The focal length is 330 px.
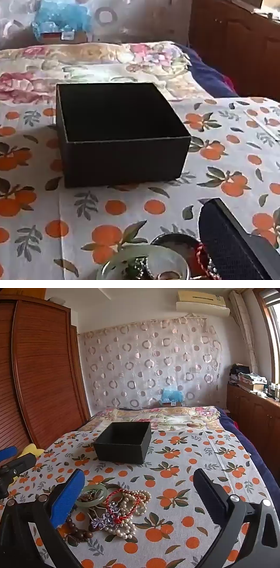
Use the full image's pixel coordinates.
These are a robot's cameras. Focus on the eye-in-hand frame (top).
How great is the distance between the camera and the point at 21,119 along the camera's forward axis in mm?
409

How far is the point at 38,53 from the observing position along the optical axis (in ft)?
4.44

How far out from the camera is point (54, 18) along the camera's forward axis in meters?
1.95

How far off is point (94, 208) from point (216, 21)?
202.9cm

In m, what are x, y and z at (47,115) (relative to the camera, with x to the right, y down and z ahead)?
(-0.125, -0.033, 0.430)

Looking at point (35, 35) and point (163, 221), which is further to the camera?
point (35, 35)

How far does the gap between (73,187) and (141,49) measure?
1297 millimetres

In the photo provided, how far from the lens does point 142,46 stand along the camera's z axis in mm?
1568

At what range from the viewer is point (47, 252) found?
252 mm

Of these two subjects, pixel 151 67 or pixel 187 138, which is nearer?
pixel 187 138

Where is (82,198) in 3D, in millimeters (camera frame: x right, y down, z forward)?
(-55, 58, 313)

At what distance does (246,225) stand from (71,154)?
19.0 centimetres

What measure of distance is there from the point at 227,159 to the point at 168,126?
0.09m

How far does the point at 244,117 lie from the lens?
0.51 meters

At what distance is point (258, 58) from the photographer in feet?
5.73

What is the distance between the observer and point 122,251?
26.0 centimetres

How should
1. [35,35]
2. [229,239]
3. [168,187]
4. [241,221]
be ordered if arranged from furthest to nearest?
[35,35], [168,187], [241,221], [229,239]
